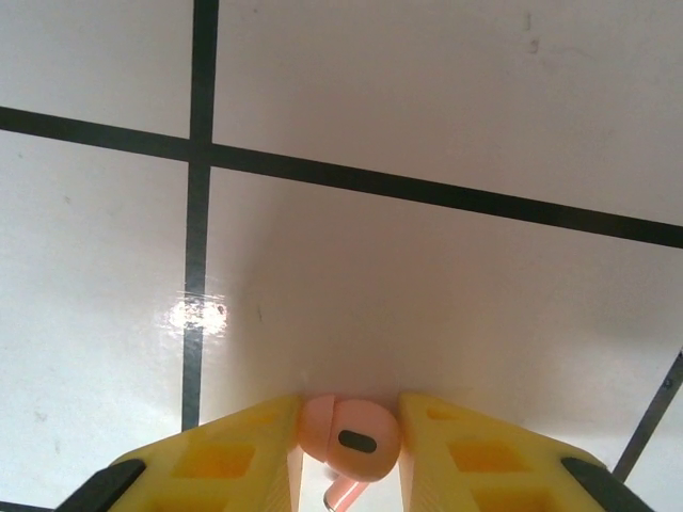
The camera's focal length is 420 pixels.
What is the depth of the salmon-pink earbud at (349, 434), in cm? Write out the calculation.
Actual span ≈ 1.8 cm
Edges: (332, 394), (369, 481)
Apparent span = √((369 - 332)² + (481 - 394)²) = 95 px
Distance from the camera = focal length × actual span / apparent span = 420 × 1.8 / 95 = 8.0 cm
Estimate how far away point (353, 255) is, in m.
0.079
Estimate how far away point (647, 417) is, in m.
0.090
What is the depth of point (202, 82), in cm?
6.8
